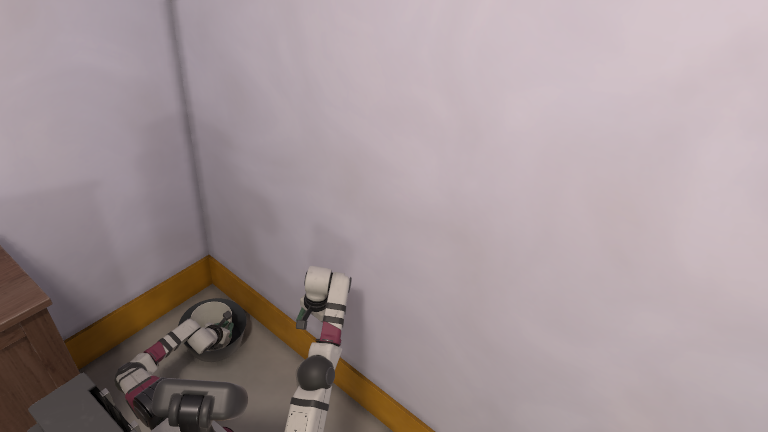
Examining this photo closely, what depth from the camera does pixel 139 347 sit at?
1842mm

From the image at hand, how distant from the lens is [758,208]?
0.713m

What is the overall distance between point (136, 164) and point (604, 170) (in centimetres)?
138.4

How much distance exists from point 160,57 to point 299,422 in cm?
111.7

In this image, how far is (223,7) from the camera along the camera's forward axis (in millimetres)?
1249

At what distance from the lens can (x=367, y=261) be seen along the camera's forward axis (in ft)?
4.490

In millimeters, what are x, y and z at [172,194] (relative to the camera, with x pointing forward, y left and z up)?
(1722, 761, 77)

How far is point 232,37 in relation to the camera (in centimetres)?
128.2

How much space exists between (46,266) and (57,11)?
0.755m

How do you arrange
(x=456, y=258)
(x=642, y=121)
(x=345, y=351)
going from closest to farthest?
(x=642, y=121) < (x=456, y=258) < (x=345, y=351)

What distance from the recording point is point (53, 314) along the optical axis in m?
1.564

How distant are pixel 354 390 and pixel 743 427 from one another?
1185mm

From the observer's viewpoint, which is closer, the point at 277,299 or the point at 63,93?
the point at 63,93

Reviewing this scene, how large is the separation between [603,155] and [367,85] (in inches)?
20.39

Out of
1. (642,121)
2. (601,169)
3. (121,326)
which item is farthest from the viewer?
(121,326)

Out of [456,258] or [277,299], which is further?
[277,299]

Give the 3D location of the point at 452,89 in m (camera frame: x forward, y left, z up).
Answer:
(0.941, -0.135, 0.249)

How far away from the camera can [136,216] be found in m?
1.642

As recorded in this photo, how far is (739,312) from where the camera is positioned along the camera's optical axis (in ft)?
2.619

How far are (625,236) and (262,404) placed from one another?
1391 millimetres

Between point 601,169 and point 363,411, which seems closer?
point 601,169

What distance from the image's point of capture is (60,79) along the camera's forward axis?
1.245 m

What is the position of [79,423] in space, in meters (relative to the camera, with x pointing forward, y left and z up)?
(0.702, 0.446, -0.304)
